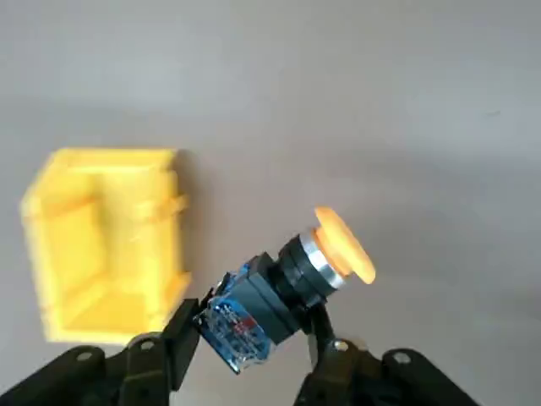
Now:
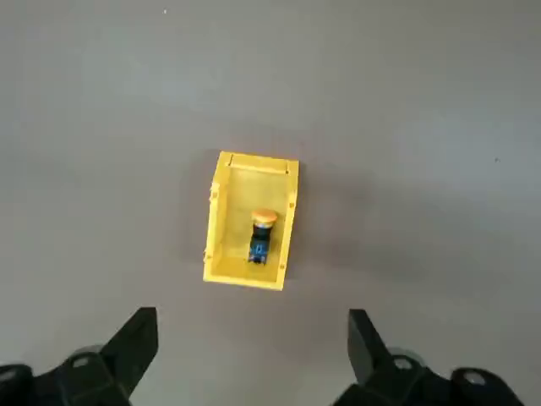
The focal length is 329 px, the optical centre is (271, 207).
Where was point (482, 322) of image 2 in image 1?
[513, 365]
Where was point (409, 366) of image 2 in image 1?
on the gripper
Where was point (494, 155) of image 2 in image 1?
[516, 103]
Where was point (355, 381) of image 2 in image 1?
on the gripper
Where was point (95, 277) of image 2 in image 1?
out of view
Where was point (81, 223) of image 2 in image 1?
out of view
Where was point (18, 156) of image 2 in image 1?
out of view
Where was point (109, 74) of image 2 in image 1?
out of view
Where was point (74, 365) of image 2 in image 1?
on the gripper
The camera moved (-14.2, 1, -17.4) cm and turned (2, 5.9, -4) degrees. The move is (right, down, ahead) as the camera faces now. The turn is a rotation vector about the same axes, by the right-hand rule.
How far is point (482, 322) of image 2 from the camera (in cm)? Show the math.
Match in image 1: (513, 365)
Lens distortion: small
Without the rotation = (513, 365) rotated by (-2, -5.9, 4) degrees = (457, 383)
Disparity in y = 383 − 322 = 61 px
Pixels from centre = 383 − 207 = 176 px
Depth = (focal length × move down − pixels from centre × move ahead) / disparity = (329 × 1 − 176 × (-17.4)) / 61 = (329 − (-3062.4)) / 61 = 3391.4 / 61 = 55.6 cm
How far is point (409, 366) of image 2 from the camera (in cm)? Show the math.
Match in image 1: it moves with the camera, so can't triangulate
Depth by eye ≈ 9.4 cm
